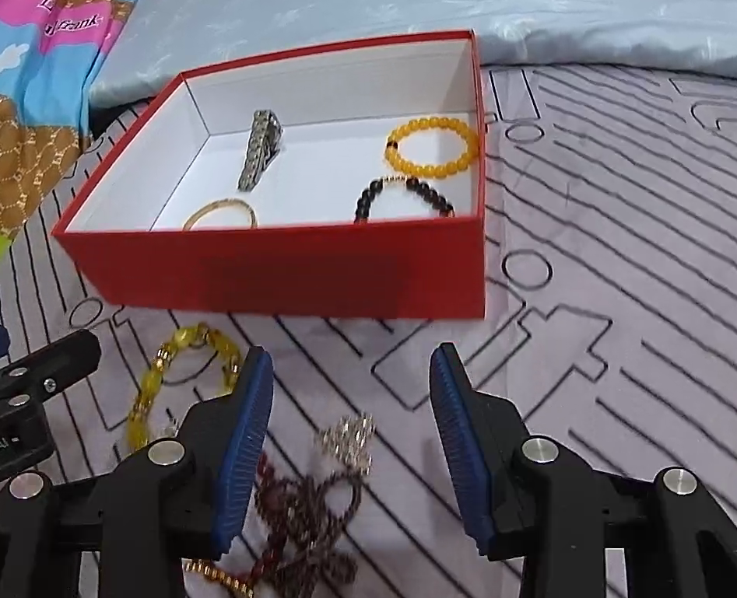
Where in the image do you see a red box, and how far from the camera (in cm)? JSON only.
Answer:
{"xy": [286, 271], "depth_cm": 21.3}

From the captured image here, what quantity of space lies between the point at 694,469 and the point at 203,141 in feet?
1.314

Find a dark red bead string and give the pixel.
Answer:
(309, 520)

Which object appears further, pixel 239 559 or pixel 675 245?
pixel 675 245

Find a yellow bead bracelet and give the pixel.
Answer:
[172, 372]

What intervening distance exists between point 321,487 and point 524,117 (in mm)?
270

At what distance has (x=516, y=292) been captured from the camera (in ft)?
0.746

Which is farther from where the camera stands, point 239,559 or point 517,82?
point 517,82

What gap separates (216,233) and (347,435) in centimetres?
10.3

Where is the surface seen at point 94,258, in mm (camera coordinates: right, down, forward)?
(-150, -19, 234)

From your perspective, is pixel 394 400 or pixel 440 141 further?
pixel 440 141

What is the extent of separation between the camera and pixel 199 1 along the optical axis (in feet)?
1.792

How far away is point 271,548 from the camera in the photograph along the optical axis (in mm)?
176

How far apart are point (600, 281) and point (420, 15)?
0.966 feet

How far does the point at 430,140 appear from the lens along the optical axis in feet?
1.022

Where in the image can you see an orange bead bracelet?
(433,154)

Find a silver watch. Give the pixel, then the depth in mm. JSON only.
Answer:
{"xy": [262, 158], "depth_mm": 323}

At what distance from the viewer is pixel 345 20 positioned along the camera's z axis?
0.392 m

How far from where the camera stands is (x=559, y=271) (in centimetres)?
22.9

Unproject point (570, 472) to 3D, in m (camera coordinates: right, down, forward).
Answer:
(0.035, 0.031, 0.075)

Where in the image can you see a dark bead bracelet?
[404,196]

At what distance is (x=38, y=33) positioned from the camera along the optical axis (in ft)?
1.464

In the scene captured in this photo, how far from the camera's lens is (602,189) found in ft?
0.834
